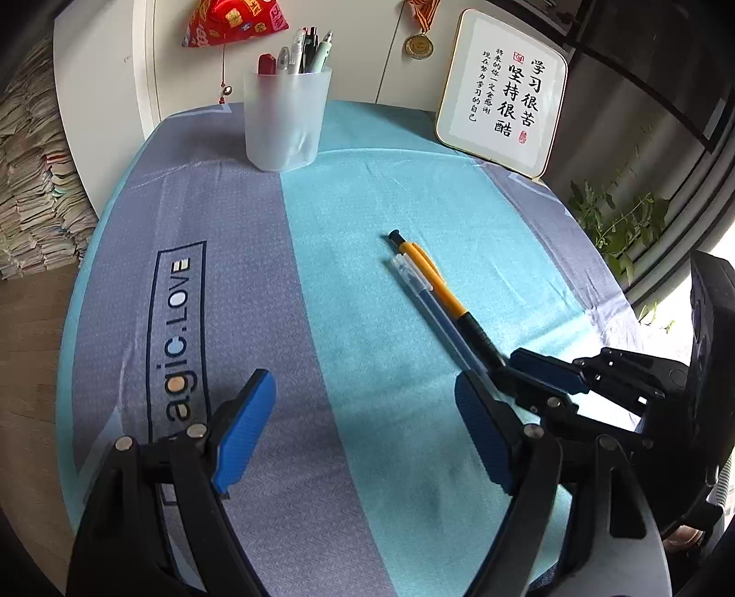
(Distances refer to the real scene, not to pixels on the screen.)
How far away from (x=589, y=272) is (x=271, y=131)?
0.373m

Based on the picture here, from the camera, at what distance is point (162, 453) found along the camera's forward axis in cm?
6.0

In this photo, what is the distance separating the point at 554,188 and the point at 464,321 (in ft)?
2.811

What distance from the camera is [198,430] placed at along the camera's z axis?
7.0 centimetres

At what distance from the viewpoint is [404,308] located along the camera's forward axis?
7.01 inches

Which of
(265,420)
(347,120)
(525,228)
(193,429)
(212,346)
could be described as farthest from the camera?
(347,120)

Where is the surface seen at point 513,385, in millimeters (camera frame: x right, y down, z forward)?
(83, 49, 143)

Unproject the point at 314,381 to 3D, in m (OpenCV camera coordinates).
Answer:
(-0.028, 0.042, 0.141)

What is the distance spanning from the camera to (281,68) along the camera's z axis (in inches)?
5.63

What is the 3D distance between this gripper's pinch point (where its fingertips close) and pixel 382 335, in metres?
0.038

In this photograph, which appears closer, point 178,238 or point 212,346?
point 212,346

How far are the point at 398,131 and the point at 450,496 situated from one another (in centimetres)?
39.2

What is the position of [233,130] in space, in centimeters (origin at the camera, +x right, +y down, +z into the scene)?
(-16.1, -20.1, 26.2)

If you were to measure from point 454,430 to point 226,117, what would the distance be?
1.363ft

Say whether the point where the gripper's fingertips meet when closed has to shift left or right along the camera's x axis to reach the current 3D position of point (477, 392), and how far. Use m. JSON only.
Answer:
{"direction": "right", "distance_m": 0.040}

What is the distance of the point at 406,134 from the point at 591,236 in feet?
1.570

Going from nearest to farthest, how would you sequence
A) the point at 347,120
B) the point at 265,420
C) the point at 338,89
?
the point at 265,420 → the point at 347,120 → the point at 338,89

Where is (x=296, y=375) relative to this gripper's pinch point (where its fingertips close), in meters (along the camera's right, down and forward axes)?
(-0.038, 0.005, 0.009)

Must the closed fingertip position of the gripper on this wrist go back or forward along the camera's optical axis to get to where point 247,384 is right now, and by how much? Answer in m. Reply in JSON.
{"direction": "back", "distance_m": 0.031}

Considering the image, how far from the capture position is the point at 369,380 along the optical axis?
147 millimetres

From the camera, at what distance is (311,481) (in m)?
0.112

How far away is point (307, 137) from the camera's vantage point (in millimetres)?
217

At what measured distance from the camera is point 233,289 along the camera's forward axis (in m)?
0.158

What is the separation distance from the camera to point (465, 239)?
0.232 metres

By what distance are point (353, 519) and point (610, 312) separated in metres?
0.327

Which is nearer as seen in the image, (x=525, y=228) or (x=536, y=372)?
(x=536, y=372)

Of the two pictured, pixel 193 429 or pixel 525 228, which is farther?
pixel 525 228
